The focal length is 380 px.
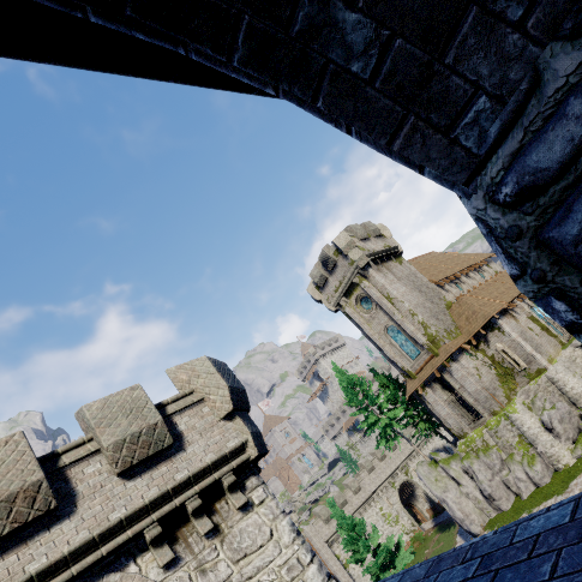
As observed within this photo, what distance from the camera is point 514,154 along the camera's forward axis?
1.26m

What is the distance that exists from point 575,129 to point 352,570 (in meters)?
53.7

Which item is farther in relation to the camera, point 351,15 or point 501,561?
point 501,561

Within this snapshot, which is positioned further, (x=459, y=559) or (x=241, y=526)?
(x=241, y=526)

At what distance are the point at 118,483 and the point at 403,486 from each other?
56.7 metres

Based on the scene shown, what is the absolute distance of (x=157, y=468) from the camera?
918cm

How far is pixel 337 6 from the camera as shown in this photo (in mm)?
1358

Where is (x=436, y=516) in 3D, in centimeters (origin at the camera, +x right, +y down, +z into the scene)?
(2089, 3242, 5078)

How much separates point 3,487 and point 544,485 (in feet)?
98.4

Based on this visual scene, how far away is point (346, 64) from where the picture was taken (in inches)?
56.6

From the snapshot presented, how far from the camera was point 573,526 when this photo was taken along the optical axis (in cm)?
177

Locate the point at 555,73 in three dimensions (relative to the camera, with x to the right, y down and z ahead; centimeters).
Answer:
(80, -65, 114)

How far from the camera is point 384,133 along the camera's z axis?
4.96ft

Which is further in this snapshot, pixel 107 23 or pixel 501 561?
pixel 501 561

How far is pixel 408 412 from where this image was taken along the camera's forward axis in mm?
38057

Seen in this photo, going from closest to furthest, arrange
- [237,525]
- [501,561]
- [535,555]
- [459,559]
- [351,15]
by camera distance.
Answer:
[351,15]
[535,555]
[501,561]
[459,559]
[237,525]

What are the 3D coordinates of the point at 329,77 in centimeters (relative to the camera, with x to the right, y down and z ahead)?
(15, -78, 148)

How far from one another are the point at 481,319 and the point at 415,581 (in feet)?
102

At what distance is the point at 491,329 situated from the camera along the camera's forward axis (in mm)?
29956

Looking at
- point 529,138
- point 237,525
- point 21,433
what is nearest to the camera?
point 529,138

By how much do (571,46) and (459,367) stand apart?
1253 inches

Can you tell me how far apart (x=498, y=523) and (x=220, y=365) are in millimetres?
25904

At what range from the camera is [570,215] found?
1.18 meters
